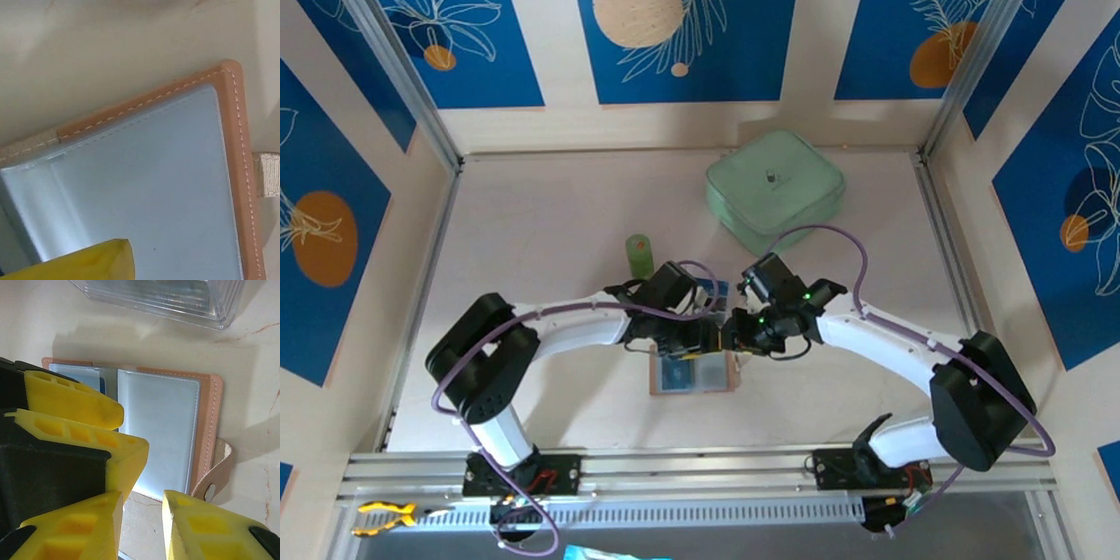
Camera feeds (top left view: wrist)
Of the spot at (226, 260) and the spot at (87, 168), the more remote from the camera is the spot at (226, 260).
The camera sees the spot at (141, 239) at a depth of 4.6 inches.
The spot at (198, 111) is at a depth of 4.5 inches.
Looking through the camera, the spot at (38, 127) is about 4.0 inches away.
